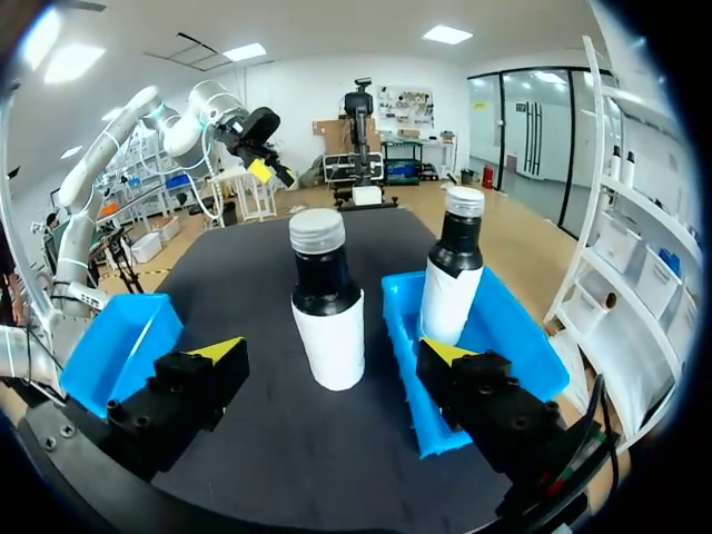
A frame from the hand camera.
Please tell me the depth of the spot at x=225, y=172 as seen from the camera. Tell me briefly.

Roughly 2.11 meters from the viewpoint.

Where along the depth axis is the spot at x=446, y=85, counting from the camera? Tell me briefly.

The depth is 3.29 meters.

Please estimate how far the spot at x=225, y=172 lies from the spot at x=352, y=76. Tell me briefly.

Best guess: 2.93 meters.

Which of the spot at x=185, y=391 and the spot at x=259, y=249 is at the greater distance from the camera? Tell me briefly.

That would be the spot at x=259, y=249.

